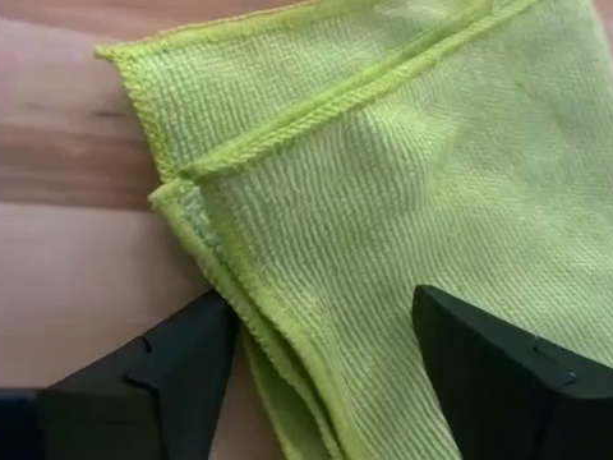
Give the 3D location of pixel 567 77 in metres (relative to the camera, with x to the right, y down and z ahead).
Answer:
(0.089, -0.052, 0.144)

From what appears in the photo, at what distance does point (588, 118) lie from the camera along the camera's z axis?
0.476 feet

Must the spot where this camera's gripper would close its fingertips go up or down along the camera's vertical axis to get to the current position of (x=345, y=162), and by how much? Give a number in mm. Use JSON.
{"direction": "up", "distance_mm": 37}

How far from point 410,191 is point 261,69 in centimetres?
4.8

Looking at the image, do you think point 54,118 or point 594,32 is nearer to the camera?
point 54,118

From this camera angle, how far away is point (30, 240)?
0.090 meters

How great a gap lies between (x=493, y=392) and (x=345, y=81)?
0.079 m

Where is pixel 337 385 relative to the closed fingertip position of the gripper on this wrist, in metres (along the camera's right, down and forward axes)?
(0.001, 0.016, -0.013)

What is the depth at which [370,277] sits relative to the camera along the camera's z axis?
0.105 meters

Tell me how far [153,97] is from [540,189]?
119 millimetres

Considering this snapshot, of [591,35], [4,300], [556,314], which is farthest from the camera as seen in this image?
[591,35]

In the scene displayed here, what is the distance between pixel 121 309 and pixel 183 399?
0.124 feet

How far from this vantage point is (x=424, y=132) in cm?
11.3

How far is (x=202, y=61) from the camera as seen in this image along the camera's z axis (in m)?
0.095

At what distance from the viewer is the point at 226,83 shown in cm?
9.6

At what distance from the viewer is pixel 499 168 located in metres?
0.130

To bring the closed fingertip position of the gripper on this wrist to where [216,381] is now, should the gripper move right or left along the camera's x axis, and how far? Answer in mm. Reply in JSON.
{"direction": "left", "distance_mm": 25}

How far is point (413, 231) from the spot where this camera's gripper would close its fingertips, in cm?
2.9

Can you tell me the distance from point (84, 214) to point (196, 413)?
5.2 centimetres

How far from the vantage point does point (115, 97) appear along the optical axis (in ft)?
0.319

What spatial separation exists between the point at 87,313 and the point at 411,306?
0.263 ft

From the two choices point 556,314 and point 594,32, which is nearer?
point 556,314

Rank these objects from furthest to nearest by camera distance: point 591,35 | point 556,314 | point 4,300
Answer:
point 591,35 > point 556,314 > point 4,300

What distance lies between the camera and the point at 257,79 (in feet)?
0.329

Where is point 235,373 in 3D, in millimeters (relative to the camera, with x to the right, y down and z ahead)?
(-17, 34, 98)

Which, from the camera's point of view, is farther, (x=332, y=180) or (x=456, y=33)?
(x=456, y=33)

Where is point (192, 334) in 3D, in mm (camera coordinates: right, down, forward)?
(-21, 19, 74)
